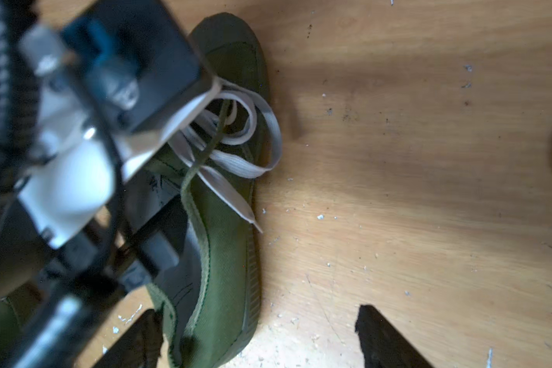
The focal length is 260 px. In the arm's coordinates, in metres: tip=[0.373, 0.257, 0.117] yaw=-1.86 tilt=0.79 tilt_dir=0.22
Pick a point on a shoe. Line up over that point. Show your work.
Shoe: at (205, 295)
Spot straight below the gripper: (316, 277)
Offset right in the image ≈ -0.057 m
Offset up in the image ≈ -0.006 m
Image right, in the arm's axes = (cos(yaw), sin(yaw)) = (cos(-1.86), sin(-1.86)) = (-0.285, -0.958)
Image up, in the arm's axes = (-sin(yaw), cos(yaw)) = (0.958, -0.285)
Move = offset right × image right + offset up × image up = -0.057 × (-0.285, -0.958) + (-0.006) × (0.958, -0.285) = (0.010, 0.056) m
New position = tip + move = (0.373, 0.257) + (0.010, 0.056) = (0.383, 0.313) m
Length of the move = √(0.010² + 0.056²) = 0.057 m
Already lined up (within 0.02 m)? 0.057 ≥ 0.02, so no
